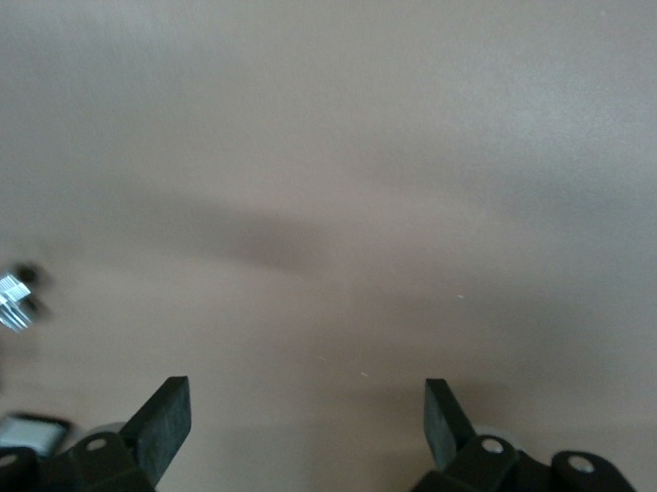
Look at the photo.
Q: What's the distance from my viewpoint to the point at [233, 62]? Roughly is fine.
A: Approximately 9 inches.
Q: Report the depth value at the point at [89, 280]. Roughly is fine.
A: Approximately 11 inches.
Q: Depth reading at the point at [638, 319]? Roughly is fine.
A: Approximately 12 inches.
Q: How far away from the viewer does the point at [89, 67] sit? Roughly is fine.
A: Approximately 9 inches.
Q: For the log: distance between the point at [233, 62] and the point at [89, 280]? Roughly is fine.
A: Approximately 7 inches.
